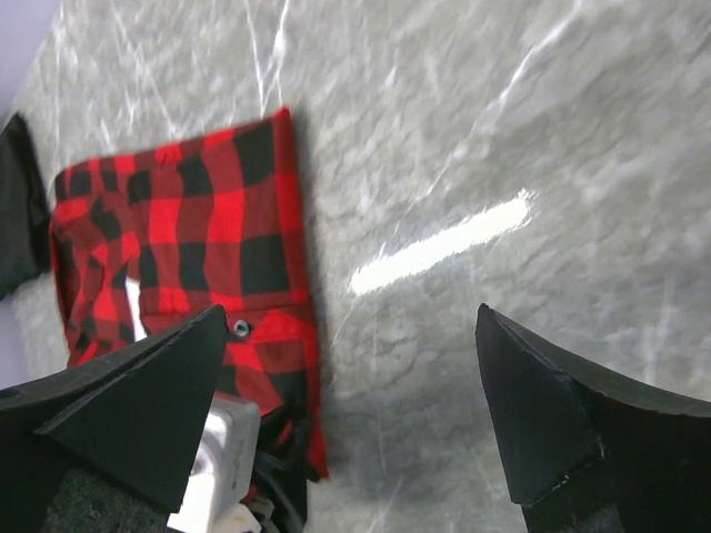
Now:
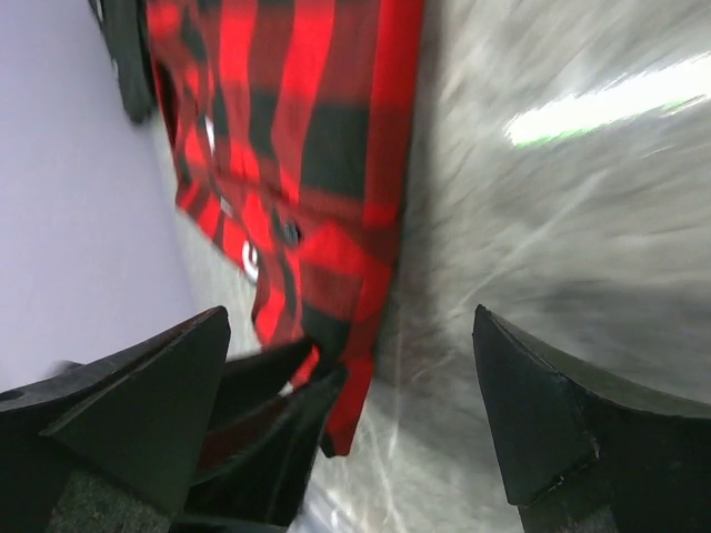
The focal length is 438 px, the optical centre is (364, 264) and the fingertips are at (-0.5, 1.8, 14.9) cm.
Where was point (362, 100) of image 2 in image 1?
[275, 229]
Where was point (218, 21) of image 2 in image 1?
[148, 206]
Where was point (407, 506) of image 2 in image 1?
out of view
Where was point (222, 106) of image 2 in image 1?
[152, 264]
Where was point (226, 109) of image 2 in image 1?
[156, 265]
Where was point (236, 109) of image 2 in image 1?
[165, 263]
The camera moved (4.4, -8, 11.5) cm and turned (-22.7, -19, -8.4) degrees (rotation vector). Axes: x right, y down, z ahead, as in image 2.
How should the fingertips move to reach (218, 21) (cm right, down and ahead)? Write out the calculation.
Same point in image 1: (148, 206)
Lens distortion: small
With the camera's turn undone = (148, 206) rotated by (22.7, 19, 8.4) degrees = (315, 1)
Parallax in x = 315 − 218 = 97 px
Pixels from centre = 315 − 364 = -49 px
Depth = (focal length × move right − pixels from centre × move ahead) ÷ parallax = (438 × 4.4 − (-49) × 11.5) ÷ 97 = (1927.2 − (-563.5)) ÷ 97 = 2490.7 ÷ 97 = 25.7 cm
Right of the camera ≈ -8.7 cm
Down from the camera ≈ -14.4 cm
Offset = (right, down, depth) − fingertips = (-8.7, -14.4, 25.7) − (-0.5, 1.8, 14.9) = (-8.2, -16.2, 10.8) cm
Is that point where the fingertips would close? no
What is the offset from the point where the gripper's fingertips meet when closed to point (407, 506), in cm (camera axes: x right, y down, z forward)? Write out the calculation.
Same point in image 1: out of view, so can't triangulate
Estimated depth ≈ 28.0 cm
Right of the camera ≈ 2.8 cm
Down from the camera ≈ 15.7 cm
Offset = (right, down, depth) − fingertips = (2.8, 15.7, 28.0) − (-0.5, 1.8, 14.9) = (3.3, 13.9, 13.1) cm
Is that point where the fingertips would close? no
